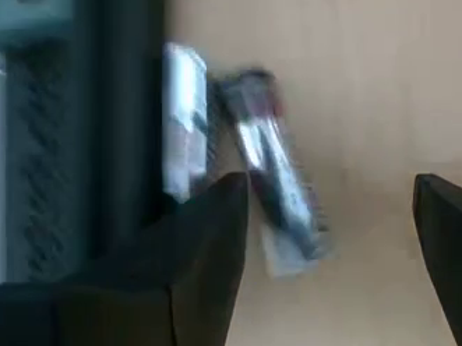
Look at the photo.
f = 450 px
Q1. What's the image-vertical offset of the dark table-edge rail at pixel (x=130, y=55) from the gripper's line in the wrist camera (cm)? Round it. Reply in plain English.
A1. Offset is 3 cm up.

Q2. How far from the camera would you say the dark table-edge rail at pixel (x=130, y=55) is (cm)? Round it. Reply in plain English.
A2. Estimated at 10 cm.

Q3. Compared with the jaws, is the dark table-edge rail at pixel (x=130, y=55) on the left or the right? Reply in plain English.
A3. Looks like left.

